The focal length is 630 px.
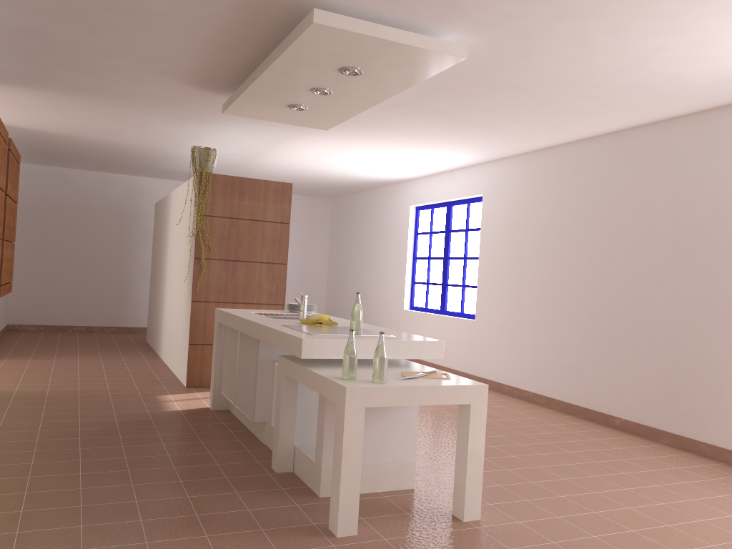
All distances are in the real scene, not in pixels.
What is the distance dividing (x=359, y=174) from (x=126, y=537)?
645 cm

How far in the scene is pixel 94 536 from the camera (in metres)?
2.58

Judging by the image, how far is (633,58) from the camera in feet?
12.2

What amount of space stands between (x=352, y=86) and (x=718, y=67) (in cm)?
222

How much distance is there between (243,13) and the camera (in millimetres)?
3411

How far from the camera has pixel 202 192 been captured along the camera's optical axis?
581 centimetres

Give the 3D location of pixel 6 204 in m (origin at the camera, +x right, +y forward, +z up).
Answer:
(-2.70, 4.76, 0.52)

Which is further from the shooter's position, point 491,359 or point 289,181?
point 289,181

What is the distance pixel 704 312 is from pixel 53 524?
4.28 metres

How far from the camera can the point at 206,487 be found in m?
3.23

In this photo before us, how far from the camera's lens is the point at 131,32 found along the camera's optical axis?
150 inches

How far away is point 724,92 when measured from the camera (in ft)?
13.9

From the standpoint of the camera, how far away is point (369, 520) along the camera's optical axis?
292 cm

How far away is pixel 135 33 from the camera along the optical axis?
3.82 m

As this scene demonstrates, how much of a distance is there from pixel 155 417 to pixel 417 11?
330 cm

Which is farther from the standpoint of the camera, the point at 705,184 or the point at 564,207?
the point at 564,207

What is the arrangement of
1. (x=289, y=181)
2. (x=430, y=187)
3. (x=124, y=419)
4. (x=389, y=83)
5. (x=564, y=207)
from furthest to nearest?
(x=289, y=181) → (x=430, y=187) → (x=564, y=207) → (x=124, y=419) → (x=389, y=83)

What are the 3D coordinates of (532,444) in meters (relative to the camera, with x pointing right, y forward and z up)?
(1.19, 4.54, -1.22)

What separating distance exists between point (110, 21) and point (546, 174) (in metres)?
4.16

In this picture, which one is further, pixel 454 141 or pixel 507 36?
pixel 454 141

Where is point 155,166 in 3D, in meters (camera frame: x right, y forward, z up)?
(-2.98, 8.98, 1.52)

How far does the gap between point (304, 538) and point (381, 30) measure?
8.12 ft

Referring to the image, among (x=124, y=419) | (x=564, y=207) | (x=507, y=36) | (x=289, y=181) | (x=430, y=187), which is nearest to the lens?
(x=507, y=36)
